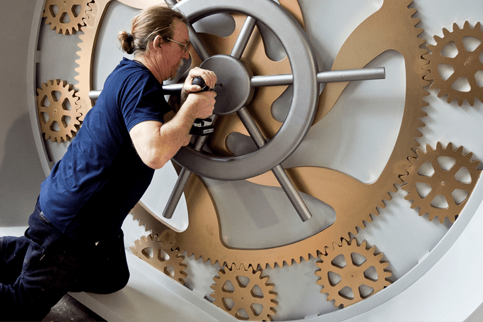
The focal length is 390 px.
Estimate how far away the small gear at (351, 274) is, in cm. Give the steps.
Edge pixels: (316, 283), (382, 252)
True size: about 20.3 cm
Size in pixels = sqrt((382 - 316)^2 + (283 - 252)^2) = 73 px
Distance = focal length * true size / size in pixels = 390 * 20.3 / 73 = 108.5 cm
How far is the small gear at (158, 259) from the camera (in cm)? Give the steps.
Edge pixels: (134, 241), (187, 274)
True size: about 21.7 cm
Size in pixels = sqrt((187 - 134)^2 + (274 - 241)^2) = 62 px
Distance = focal length * true size / size in pixels = 390 * 21.7 / 62 = 136.5 cm
